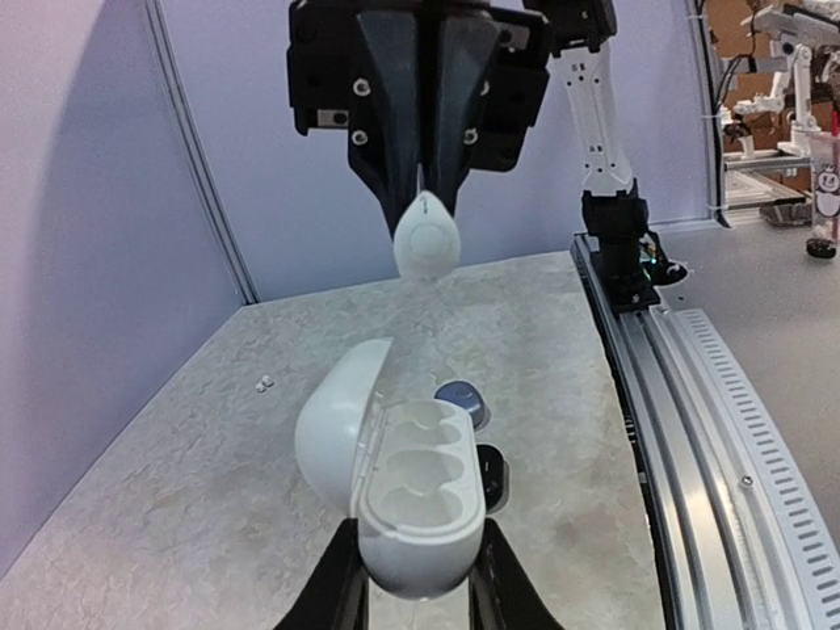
the white teardrop-shaped earbud span across ... 15 millimeters
the white teardrop-shaped earbud/the white oval plastic charging case farther from lens ... the white teardrop-shaped earbud
d(the white teardrop-shaped earbud at pixel (425, 236), the white oval plastic charging case at pixel (407, 488)) ... 55 millimeters
